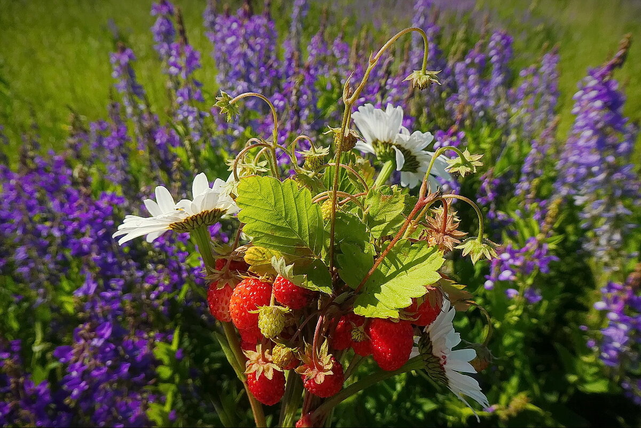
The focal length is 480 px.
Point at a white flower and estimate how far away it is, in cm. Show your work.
Position in the image: (179, 211)
Endpoints: (112, 235), (228, 195)
Apparent span = sqrt((228 - 112)^2 + (235 - 195)^2) = 123 px
Actual span: about 4.3 cm
Depth = focal length * actual span / apparent span = 480 * 4.3 / 123 = 16.8 cm
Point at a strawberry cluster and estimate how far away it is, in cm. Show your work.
Position in the image: (305, 331)
Endpoints: (211, 314), (411, 346)
Apparent span = sqrt((411 - 211)^2 + (346 - 314)^2) = 203 px
Actual span: about 6.7 cm
Depth = focal length * actual span / apparent span = 480 * 6.7 / 203 = 15.8 cm
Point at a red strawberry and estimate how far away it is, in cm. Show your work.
Position in the image: (263, 376)
Endpoints: (253, 348), (274, 404)
Apparent span = sqrt((274 - 253)^2 + (404 - 348)^2) = 60 px
Actual span: about 2.1 cm
Depth = focal length * actual span / apparent span = 480 * 2.1 / 60 = 16.8 cm
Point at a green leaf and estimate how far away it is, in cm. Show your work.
Position in the image: (398, 280)
Endpoints: (359, 314), (436, 247)
Apparent span = sqrt((436 - 359)^2 + (314 - 247)^2) = 102 px
Actual span: about 3.2 cm
Depth = focal length * actual span / apparent span = 480 * 3.2 / 102 = 15.1 cm
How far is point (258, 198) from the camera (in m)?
0.156
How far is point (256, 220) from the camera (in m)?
0.157
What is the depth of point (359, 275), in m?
0.155
